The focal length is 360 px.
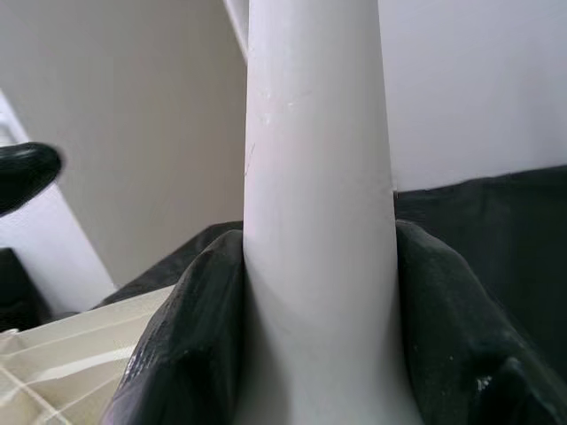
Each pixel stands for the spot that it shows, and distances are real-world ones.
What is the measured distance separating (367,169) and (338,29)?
0.03m

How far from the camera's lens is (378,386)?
6.8 cm

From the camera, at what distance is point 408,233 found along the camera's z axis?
7.4 cm

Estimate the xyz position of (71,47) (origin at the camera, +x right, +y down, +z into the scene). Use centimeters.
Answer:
(-50.8, -38.5, 85.1)

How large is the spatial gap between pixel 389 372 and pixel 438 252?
2.5 cm

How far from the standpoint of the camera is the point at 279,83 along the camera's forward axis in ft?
0.25

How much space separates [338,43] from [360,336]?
0.196ft

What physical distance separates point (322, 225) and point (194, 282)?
0.03 meters

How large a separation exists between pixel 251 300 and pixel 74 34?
101.3 cm

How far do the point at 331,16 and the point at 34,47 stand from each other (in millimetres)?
1010

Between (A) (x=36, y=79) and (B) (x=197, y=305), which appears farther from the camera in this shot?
(A) (x=36, y=79)

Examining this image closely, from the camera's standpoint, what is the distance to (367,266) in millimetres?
70

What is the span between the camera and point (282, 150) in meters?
0.07

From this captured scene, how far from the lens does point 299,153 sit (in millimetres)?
72

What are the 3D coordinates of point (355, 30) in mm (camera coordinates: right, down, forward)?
(15, -38, 76)

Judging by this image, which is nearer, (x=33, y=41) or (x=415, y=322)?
(x=415, y=322)

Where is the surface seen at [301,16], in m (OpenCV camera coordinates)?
(0.004, -0.040, 0.075)

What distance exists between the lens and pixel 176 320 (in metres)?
0.06

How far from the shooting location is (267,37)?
7.7 cm

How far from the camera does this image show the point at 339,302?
0.07 meters

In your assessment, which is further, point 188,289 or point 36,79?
point 36,79
